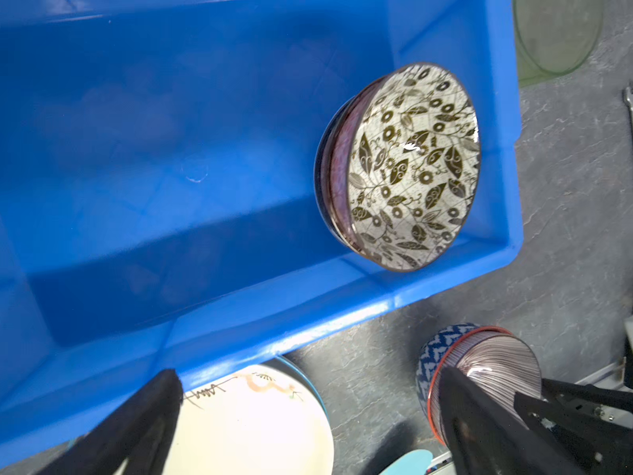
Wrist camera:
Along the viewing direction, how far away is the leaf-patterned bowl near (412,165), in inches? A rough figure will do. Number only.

9

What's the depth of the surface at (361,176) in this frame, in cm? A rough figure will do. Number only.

21

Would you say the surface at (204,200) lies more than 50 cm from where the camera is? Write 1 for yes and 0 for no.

0

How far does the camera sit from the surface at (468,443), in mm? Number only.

84

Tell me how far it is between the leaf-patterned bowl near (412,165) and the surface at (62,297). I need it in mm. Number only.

290

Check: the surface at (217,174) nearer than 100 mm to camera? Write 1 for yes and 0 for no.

0

